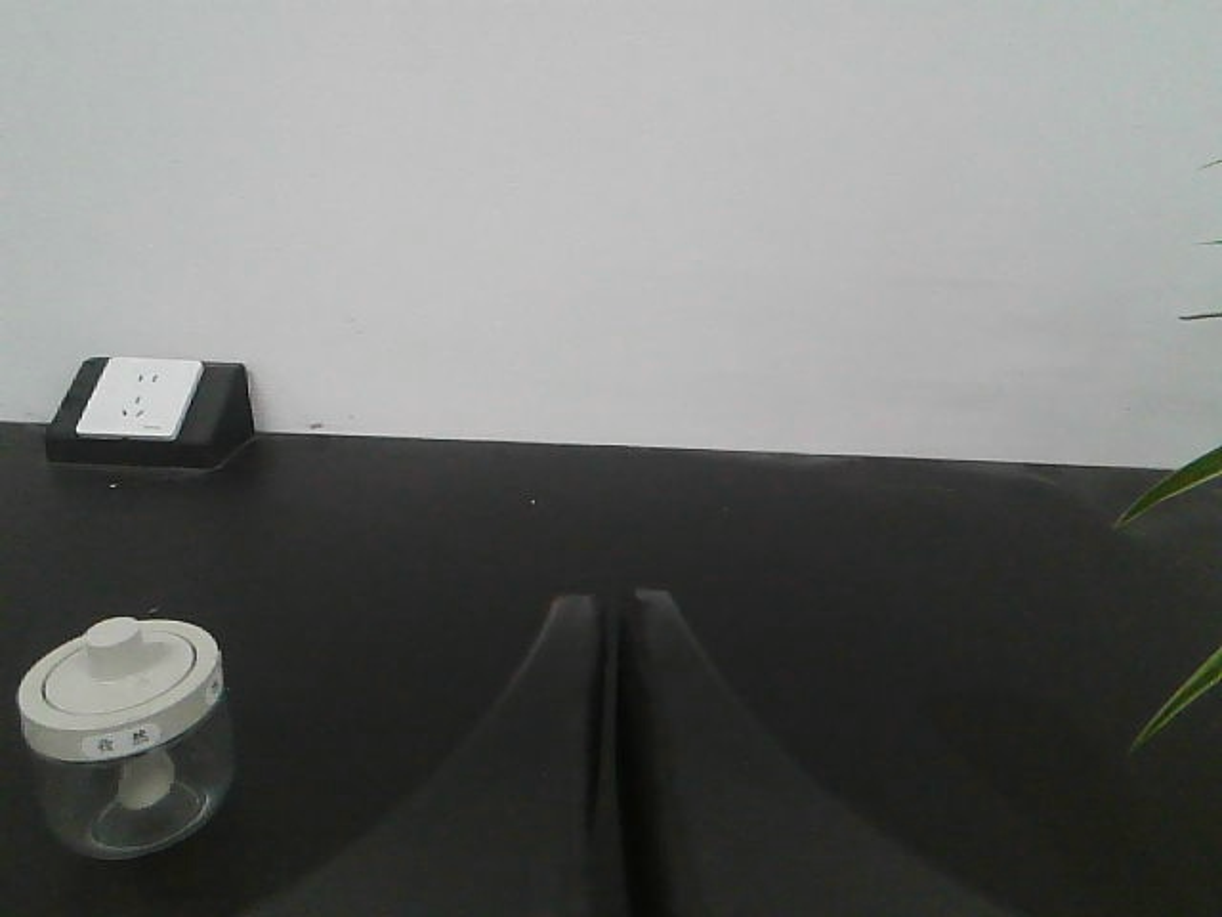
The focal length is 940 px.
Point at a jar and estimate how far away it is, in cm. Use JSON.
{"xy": [125, 711], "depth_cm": 39.2}
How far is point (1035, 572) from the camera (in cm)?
68.9
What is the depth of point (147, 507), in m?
0.744
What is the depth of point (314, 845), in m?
0.433
